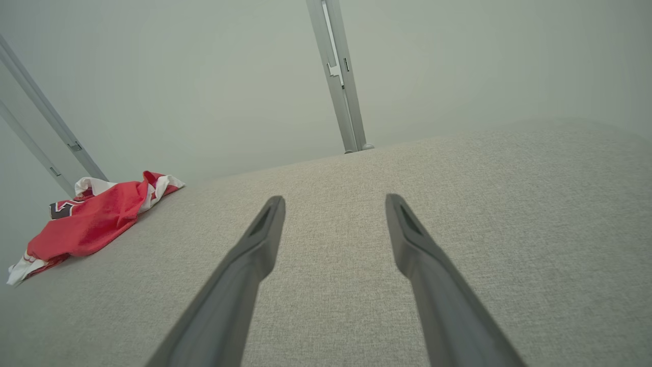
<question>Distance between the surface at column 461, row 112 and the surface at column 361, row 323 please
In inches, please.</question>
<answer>27.5 inches</answer>
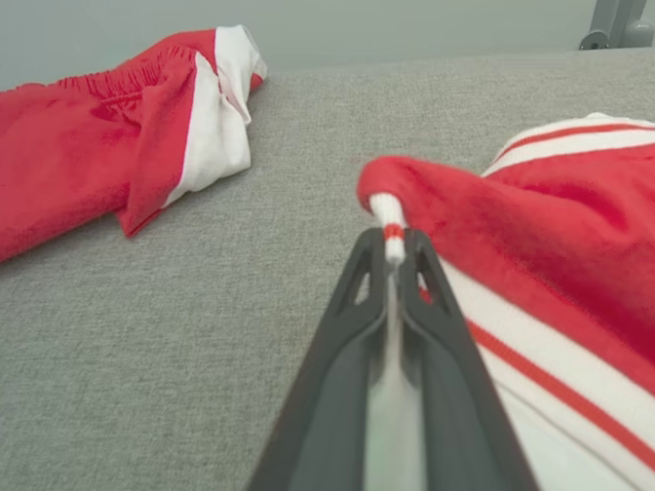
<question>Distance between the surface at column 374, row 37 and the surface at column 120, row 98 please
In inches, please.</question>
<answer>16.6 inches</answer>
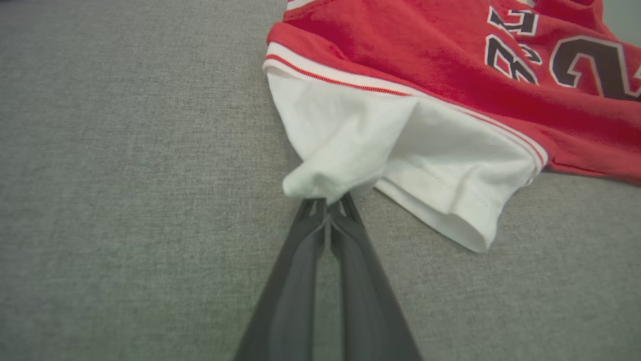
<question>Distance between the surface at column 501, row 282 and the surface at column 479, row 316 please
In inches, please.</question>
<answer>0.8 inches</answer>
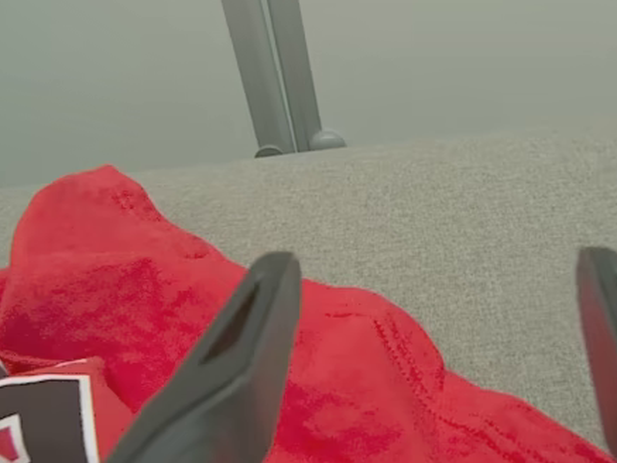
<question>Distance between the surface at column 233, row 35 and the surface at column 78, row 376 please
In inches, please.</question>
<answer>21.7 inches</answer>
